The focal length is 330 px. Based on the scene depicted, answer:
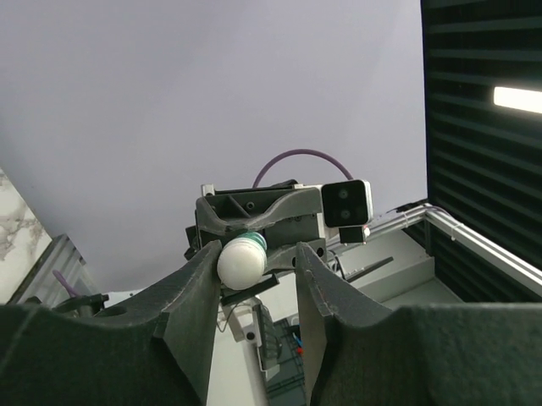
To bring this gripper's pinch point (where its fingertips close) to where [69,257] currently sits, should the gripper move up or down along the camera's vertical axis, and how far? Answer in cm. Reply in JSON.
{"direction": "down", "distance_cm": 9.8}

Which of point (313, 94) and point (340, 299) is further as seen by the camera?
point (313, 94)

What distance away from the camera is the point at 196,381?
9.5 centimetres

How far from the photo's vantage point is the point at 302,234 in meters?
0.282

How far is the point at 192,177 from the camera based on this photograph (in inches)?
30.87

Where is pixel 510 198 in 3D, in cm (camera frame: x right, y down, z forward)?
(164.6, -6.1, 228.6)

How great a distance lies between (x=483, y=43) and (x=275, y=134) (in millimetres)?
1945

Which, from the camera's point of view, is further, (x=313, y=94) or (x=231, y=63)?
(x=313, y=94)

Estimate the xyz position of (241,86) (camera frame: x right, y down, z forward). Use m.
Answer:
(-0.070, -0.262, 0.719)

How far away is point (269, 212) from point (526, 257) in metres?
2.856

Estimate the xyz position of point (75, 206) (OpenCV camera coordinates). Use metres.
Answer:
(-0.453, -0.001, 0.753)

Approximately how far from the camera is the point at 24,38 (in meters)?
0.600

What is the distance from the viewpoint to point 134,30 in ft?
2.073

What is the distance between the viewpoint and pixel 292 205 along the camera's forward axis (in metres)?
0.255

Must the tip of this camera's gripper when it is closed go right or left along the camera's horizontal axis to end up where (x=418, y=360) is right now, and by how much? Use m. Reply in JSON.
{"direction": "right", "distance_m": 0.021}

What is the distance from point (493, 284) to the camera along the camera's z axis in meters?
2.762

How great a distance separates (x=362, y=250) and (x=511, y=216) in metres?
1.519

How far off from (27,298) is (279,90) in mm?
636

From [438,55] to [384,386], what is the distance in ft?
9.166

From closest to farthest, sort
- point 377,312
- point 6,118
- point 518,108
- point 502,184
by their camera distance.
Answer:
point 377,312 < point 6,118 < point 518,108 < point 502,184

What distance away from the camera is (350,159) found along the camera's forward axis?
85.4cm

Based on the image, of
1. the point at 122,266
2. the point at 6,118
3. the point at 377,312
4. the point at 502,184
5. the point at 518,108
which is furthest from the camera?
the point at 502,184

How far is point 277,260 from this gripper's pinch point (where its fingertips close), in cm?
7.9

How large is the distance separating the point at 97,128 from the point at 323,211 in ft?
1.935

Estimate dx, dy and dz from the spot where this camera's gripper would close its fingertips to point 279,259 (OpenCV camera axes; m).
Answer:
(0.011, 0.017, 0.080)

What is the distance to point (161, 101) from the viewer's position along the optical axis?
0.698 m

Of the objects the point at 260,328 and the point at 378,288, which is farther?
the point at 378,288
